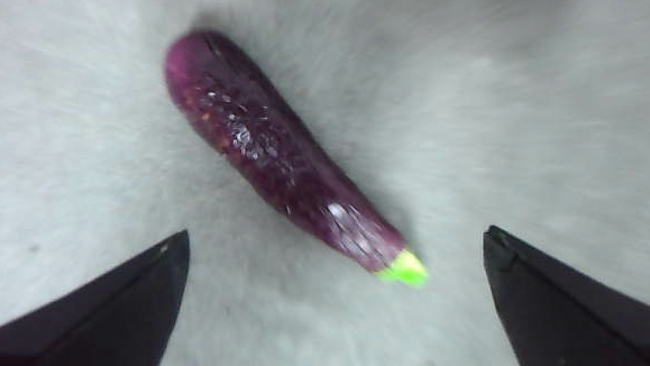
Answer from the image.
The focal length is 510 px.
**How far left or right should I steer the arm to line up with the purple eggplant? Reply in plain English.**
The arm's lateral step to align the jaws with the purple eggplant is 2.9 cm left.

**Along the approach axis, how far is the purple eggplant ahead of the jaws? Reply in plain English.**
Depth-wise, along the approach, the purple eggplant lies in front of the fingers by 11.0 cm.

